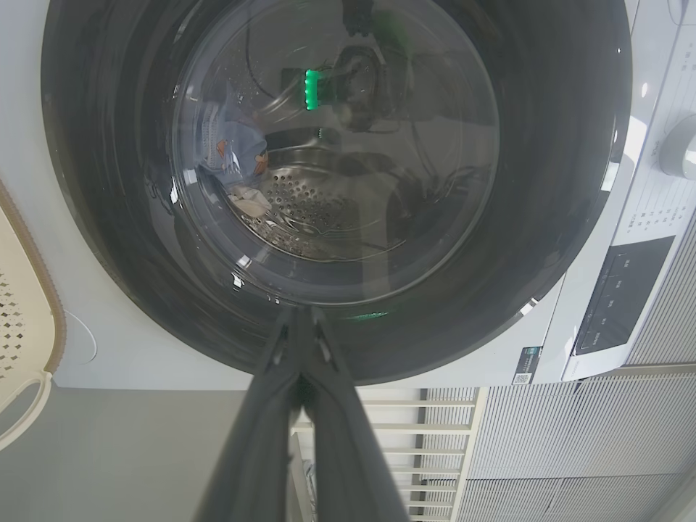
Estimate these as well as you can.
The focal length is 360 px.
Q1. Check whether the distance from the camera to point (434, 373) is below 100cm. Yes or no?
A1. Yes

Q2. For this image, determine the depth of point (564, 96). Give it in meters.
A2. 0.268

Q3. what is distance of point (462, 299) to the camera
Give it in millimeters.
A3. 359

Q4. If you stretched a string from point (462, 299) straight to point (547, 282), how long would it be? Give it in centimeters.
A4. 7.2

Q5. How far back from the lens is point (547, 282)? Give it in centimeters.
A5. 33.4

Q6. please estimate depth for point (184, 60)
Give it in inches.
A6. 10.6

